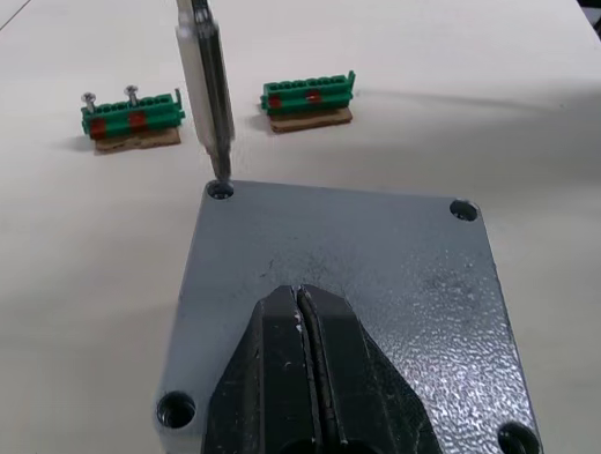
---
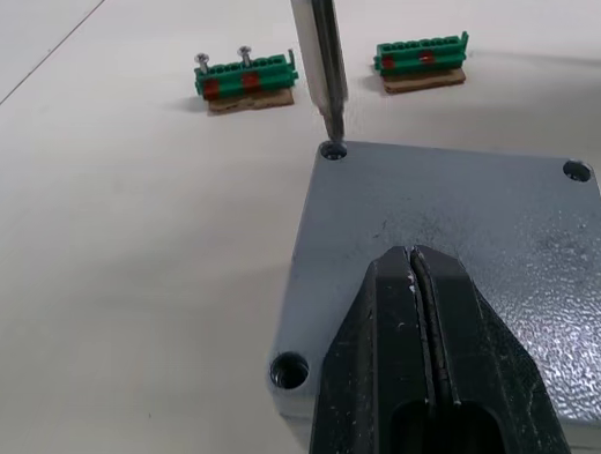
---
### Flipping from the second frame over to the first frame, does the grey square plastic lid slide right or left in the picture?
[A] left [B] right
A

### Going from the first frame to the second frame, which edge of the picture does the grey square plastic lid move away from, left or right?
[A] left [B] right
A

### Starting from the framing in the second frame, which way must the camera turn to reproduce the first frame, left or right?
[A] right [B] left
A

